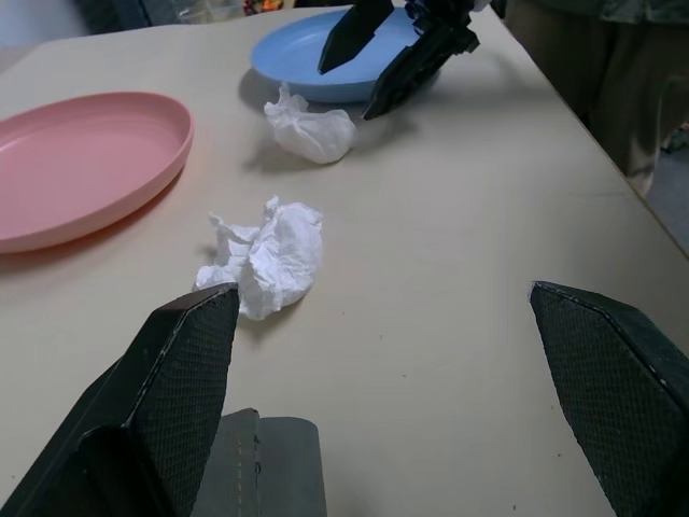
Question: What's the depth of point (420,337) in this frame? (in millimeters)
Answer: 191

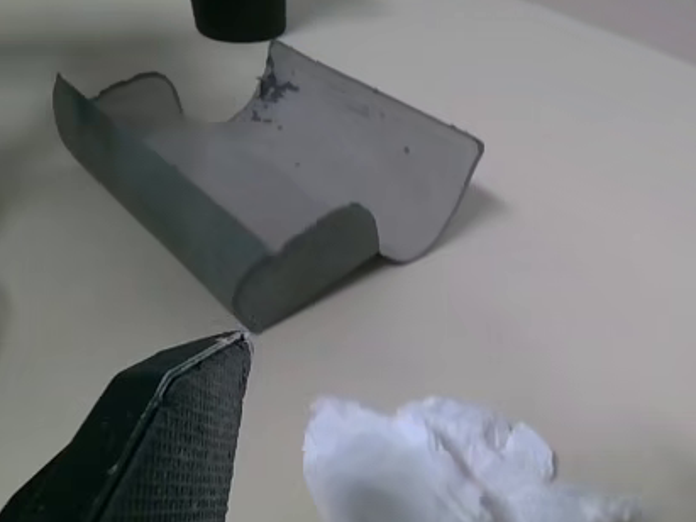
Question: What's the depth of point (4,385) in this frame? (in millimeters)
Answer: 209

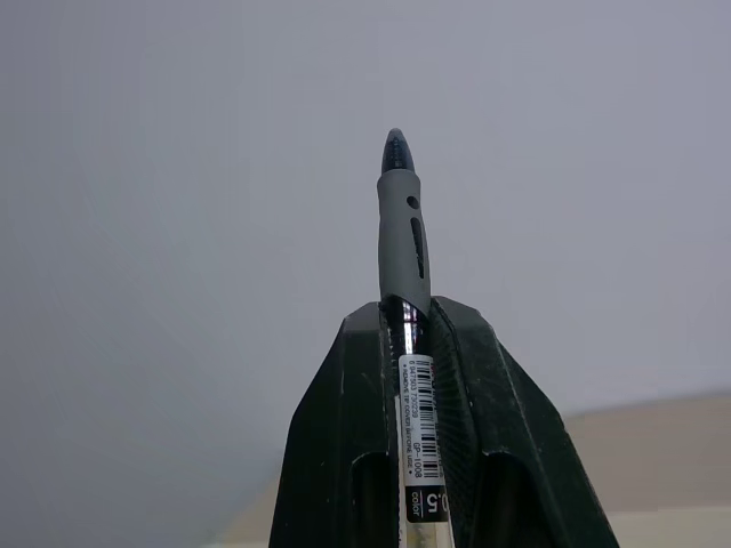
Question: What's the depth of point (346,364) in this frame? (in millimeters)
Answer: 72

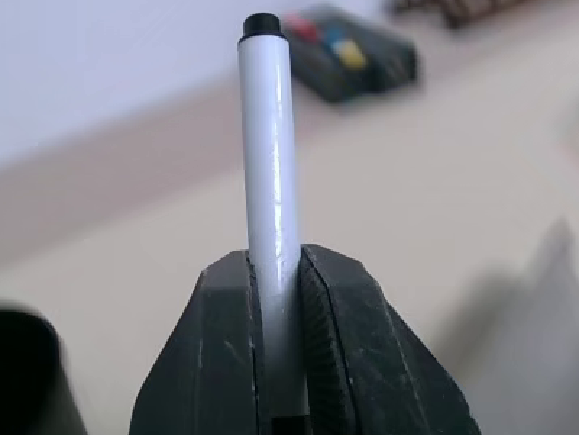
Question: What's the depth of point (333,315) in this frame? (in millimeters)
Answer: 73

